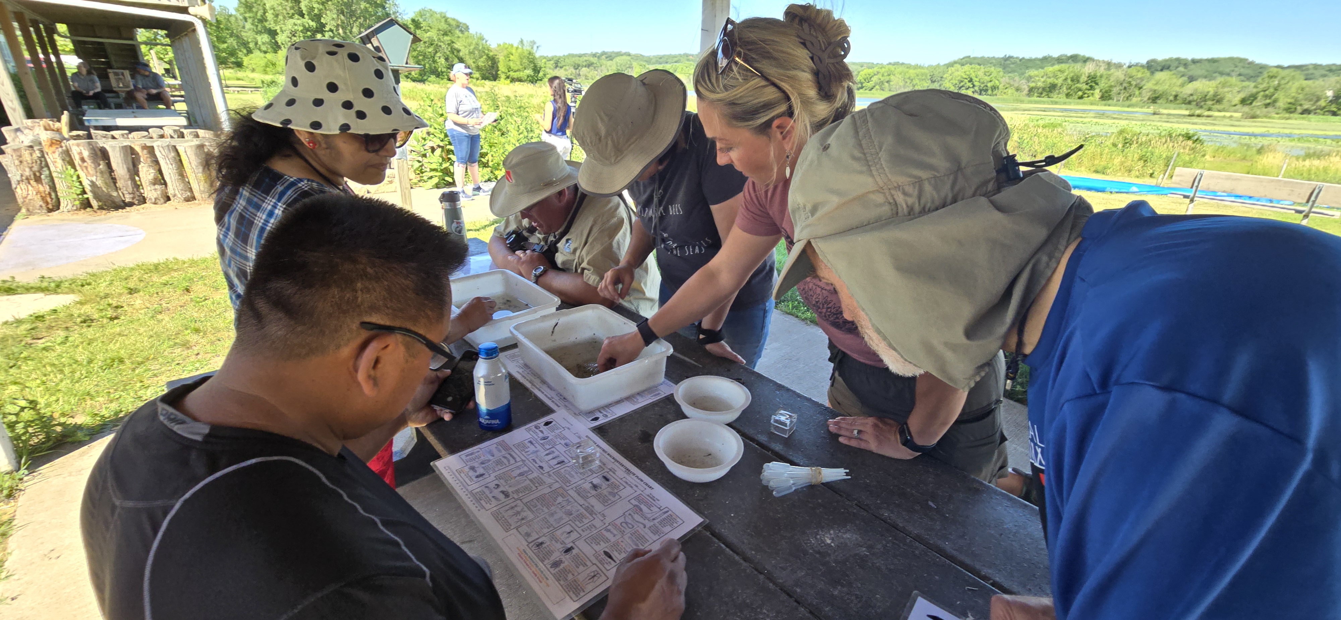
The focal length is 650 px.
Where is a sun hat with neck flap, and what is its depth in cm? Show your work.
Pixel: (930, 227)
Endpoints: (825, 128), (1021, 318)
Size in pixels = √((1021 - 825)² + (318 - 128)²) = 273 px
Actual size ≈ 31.1 cm
Distance from the camera = focal length × actual size / size in pixels = 650 × 31.1 / 273 = 74.0 cm
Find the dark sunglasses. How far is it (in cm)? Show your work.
Pixel: (432, 347)
Endpoints: (364, 321), (455, 363)
Size in pixels = √((455 - 364)² + (363 - 321)²) = 100 px
Actual size ≈ 14.0 cm
Distance from the camera = focal length × actual size / size in pixels = 650 × 14.0 / 100 = 91.0 cm
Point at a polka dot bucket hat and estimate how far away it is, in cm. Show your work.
Pixel: (338, 92)
Endpoints: (285, 84), (427, 124)
Size in pixels = √((427 - 285)² + (124 - 84)²) = 148 px
Actual size ≈ 31.1 cm
Distance from the camera = focal length × actual size / size in pixels = 650 × 31.1 / 148 = 136.6 cm
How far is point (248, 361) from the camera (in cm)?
79.3
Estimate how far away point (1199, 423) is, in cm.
56.9
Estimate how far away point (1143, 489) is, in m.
0.585
